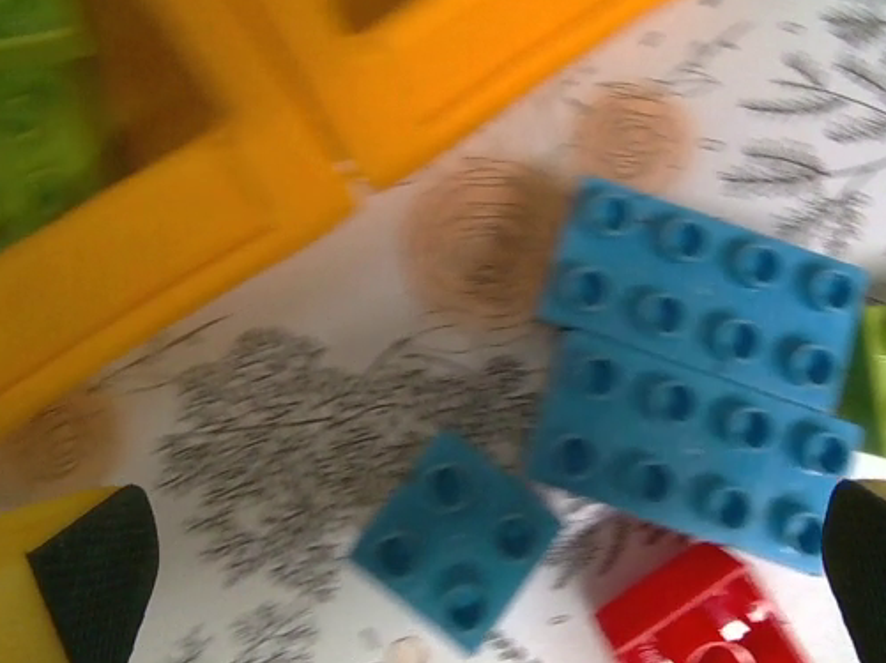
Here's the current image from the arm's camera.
<question>For someone standing across from the camera and looking straight back at it, is the blue lego at column 702, row 457 to the right or left of the blue brick at column 462, row 533?</question>
<answer>left</answer>
<question>Sweeping the blue lego at column 702, row 457 farther from the blue brick at column 462, row 533: fingers go on which side of the blue lego at column 702, row 457, left or right, in the camera view?</question>
<answer>left</answer>
